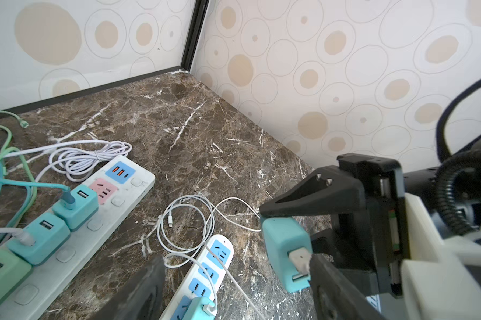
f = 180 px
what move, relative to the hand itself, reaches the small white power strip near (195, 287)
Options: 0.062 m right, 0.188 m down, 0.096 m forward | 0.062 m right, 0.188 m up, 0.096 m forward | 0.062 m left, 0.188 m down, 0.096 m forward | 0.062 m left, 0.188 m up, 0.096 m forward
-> 0.062 m left, 0.188 m down, 0.096 m forward
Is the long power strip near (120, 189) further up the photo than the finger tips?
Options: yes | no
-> yes
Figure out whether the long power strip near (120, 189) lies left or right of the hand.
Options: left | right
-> left
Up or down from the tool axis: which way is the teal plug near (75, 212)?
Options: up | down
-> down
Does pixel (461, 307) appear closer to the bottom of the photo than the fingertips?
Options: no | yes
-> yes
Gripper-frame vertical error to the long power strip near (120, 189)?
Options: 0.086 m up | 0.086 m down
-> 0.086 m down
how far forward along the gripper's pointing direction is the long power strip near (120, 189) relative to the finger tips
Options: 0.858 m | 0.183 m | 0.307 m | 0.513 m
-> 0.183 m
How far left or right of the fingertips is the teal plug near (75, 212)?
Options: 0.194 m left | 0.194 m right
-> 0.194 m left
